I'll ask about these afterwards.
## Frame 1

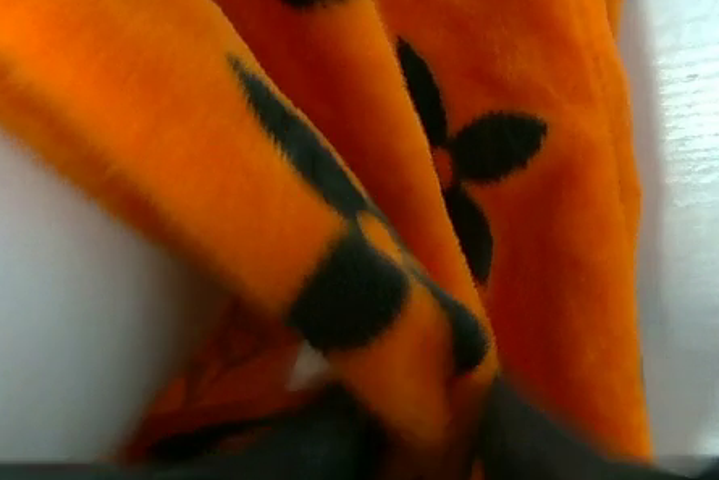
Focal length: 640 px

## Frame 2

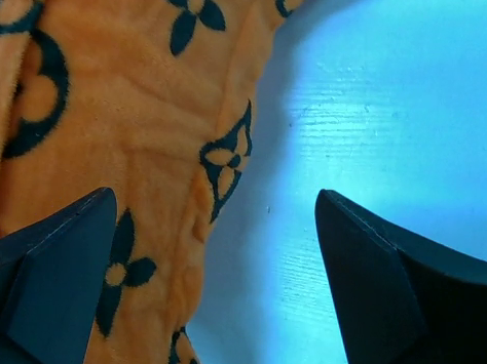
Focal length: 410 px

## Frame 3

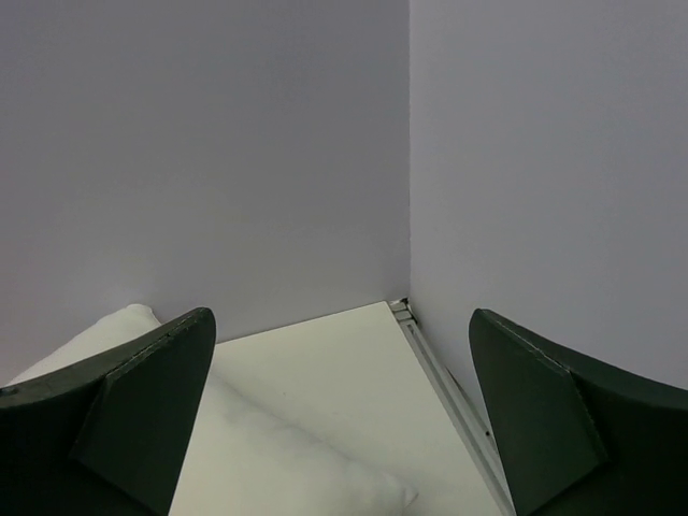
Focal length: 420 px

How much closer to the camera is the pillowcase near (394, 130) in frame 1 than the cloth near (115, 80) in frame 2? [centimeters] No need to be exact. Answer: 6
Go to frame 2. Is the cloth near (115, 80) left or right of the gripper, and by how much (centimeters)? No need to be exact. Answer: 4 left
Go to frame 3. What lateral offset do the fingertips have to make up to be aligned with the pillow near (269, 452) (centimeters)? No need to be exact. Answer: 8 left
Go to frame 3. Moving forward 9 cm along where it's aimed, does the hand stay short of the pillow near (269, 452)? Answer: No.
